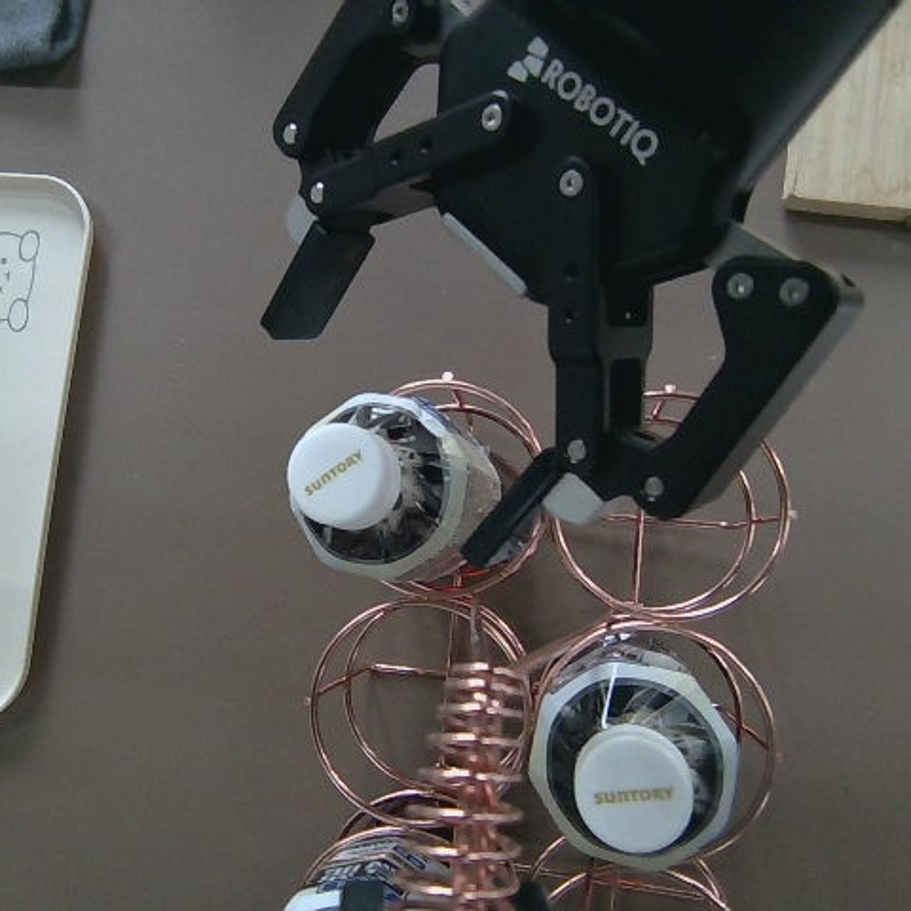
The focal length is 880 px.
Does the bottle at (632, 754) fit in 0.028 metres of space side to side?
no
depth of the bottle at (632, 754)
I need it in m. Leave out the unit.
0.272
